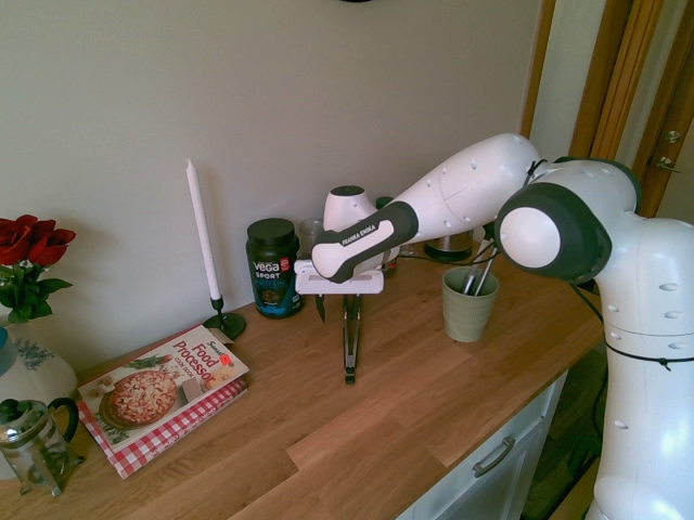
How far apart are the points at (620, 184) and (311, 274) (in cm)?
61.2
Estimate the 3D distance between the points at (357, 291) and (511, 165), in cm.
52.4
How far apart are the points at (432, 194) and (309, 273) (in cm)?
40.4
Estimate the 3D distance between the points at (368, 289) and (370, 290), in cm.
0.6
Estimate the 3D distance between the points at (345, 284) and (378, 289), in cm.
7.9
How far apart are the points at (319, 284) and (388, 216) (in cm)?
35.8
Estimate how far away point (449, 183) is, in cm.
59.1
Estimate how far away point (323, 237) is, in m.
0.77
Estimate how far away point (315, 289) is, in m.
0.97
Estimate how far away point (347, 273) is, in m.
0.75
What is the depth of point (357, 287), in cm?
97.7
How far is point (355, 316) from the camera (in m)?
1.04
